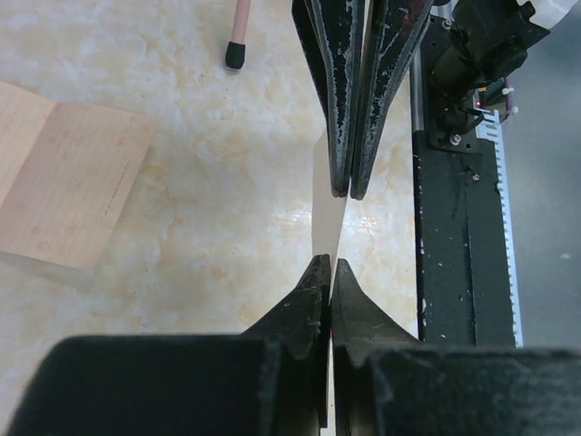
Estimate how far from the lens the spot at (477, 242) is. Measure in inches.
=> 17.4
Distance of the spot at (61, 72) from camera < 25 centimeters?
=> No.
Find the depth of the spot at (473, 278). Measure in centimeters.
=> 42.7
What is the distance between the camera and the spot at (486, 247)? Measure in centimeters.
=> 44.2
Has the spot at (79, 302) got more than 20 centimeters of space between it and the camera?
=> Yes.
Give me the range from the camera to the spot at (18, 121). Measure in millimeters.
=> 364
